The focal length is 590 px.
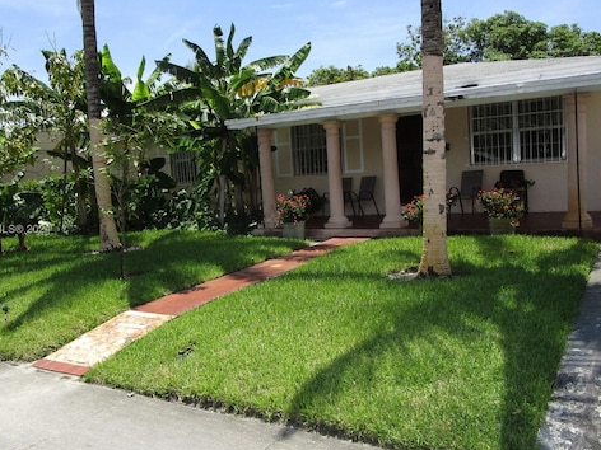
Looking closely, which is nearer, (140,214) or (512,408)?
(512,408)

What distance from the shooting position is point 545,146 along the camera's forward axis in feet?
38.7

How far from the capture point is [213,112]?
46.2 ft

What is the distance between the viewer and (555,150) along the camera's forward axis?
38.4 feet

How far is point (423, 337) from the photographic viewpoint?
5.20 m

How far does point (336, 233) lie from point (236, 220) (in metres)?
2.94

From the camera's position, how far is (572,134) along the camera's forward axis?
10047mm

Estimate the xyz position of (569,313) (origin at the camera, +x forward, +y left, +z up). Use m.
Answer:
(5.81, -2.66, -0.87)

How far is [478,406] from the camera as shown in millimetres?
4055

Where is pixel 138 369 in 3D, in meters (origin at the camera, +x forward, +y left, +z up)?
(5.56, 1.54, -1.37)

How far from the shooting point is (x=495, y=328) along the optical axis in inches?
209

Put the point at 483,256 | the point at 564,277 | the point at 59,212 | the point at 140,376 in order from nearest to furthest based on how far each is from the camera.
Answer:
the point at 140,376, the point at 564,277, the point at 483,256, the point at 59,212

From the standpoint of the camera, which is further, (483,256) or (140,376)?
(483,256)

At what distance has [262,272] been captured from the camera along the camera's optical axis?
9.09m

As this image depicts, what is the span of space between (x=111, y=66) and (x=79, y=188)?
3196 mm

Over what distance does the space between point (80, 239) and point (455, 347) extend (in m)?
10.8

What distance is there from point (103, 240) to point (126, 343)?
5071mm

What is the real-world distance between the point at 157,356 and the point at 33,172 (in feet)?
51.2

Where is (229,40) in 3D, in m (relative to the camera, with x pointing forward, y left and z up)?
(13.70, 1.65, 4.31)

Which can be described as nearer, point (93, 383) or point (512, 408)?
point (512, 408)

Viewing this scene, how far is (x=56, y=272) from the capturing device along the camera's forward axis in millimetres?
9249

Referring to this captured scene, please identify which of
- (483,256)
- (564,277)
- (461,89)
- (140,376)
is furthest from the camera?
(461,89)

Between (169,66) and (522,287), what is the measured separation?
32.6ft
